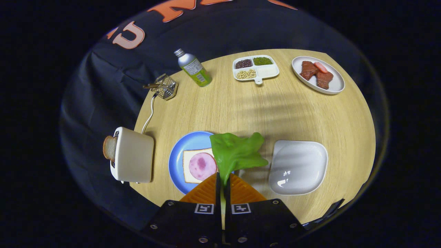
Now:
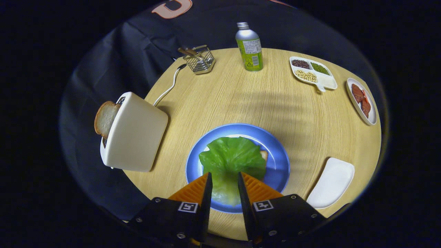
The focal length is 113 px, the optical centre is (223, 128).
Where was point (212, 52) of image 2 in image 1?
[172, 77]
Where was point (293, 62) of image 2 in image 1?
[236, 64]
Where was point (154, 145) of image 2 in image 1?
[149, 161]
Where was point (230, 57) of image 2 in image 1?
[188, 77]
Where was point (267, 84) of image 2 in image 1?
[215, 94]
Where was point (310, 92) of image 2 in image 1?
[251, 87]
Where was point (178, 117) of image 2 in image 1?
[160, 137]
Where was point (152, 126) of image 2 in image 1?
[143, 147]
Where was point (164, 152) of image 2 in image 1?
[157, 165]
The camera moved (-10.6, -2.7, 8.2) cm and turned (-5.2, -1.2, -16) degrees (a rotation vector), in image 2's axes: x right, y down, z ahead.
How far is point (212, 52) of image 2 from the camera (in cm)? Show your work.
In image 1: (172, 77)
Lens distortion: too large to triangulate
Estimated depth ≈ 46.1 cm
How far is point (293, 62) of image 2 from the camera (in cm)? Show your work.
In image 1: (236, 64)
Lens distortion: too large to triangulate
Estimated depth ≈ 26.9 cm
